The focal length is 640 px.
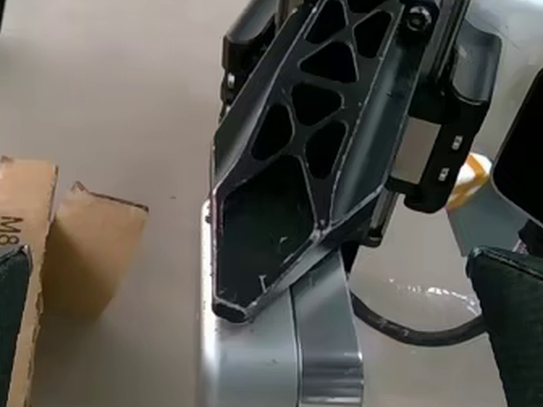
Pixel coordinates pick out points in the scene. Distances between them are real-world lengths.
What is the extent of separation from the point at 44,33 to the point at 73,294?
0.500 feet

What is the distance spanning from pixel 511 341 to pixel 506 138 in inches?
3.04

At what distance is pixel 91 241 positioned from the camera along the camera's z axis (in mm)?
173

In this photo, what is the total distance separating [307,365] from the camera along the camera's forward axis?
91 mm

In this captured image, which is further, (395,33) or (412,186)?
(412,186)

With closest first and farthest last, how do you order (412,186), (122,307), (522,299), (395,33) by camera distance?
(522,299)
(395,33)
(412,186)
(122,307)

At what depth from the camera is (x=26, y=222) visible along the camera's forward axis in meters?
0.164

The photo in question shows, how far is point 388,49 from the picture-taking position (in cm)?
11.6

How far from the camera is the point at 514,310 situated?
9.2 centimetres

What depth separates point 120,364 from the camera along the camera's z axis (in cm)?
19.0

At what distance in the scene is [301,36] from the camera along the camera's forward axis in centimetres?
11.6

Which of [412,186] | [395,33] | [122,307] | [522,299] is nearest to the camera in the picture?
[522,299]

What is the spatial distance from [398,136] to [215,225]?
0.035 m

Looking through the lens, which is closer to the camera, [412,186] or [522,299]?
[522,299]

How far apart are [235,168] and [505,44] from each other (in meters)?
0.078

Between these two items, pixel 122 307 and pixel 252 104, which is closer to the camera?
pixel 252 104

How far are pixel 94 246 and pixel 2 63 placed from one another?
0.129 metres

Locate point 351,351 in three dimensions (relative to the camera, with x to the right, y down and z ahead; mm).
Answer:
(11, 21, 94)

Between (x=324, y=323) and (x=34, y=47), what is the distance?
0.753ft

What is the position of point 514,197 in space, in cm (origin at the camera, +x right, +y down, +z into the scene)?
(5.9, -0.1, 16.6)

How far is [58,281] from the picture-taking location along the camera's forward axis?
0.180 meters

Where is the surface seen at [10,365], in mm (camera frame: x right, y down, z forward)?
(-38, 24, 90)

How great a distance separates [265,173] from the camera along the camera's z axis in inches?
3.92
